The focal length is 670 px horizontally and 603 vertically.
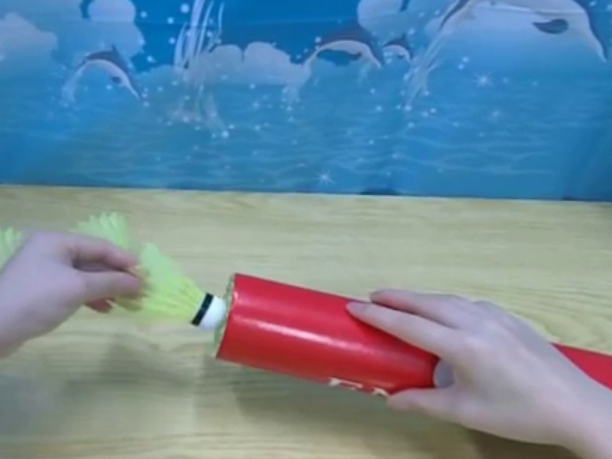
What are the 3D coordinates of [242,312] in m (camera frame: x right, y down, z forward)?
(-0.043, 0.060, 0.449)

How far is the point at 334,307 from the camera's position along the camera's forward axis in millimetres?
461

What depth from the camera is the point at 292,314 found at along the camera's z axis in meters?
0.454

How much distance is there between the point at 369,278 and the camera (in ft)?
2.088

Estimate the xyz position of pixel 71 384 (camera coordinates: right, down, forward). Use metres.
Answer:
(-0.174, 0.128, 0.488)

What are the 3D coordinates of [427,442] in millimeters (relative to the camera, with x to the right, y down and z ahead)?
(79, 162, 519)

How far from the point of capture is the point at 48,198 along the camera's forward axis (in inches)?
26.03

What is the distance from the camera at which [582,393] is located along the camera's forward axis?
41.1 centimetres

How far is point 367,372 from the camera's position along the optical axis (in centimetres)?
46.9

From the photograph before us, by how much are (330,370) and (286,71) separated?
1.023 feet

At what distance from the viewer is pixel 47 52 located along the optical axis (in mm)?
583

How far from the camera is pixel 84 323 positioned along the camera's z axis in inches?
21.36

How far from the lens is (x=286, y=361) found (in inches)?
18.03
